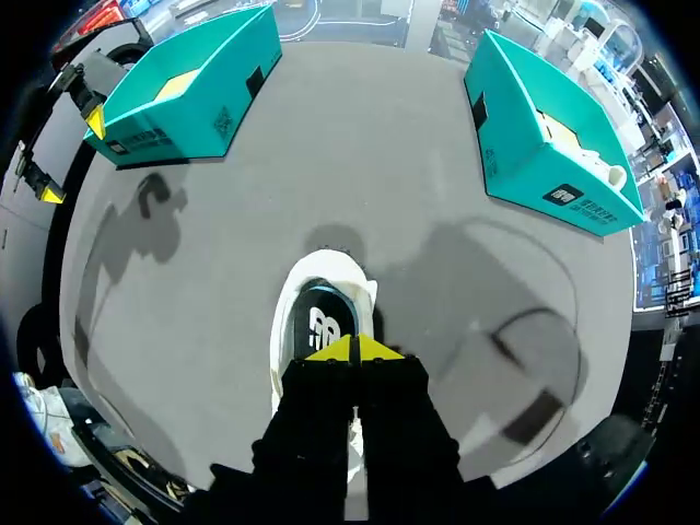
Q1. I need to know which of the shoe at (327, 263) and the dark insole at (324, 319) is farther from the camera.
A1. the dark insole

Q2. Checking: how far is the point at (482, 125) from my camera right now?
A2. 28.9 centimeters

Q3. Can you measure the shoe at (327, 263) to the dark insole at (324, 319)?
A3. 5.6 centimeters

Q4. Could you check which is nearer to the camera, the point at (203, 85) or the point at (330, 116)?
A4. the point at (203, 85)

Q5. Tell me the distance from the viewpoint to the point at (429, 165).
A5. 29.8 centimeters

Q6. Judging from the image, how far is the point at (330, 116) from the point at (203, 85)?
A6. 19.8 centimeters

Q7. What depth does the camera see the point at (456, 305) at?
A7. 26.1 centimeters

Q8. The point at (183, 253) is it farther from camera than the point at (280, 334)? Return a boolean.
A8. true

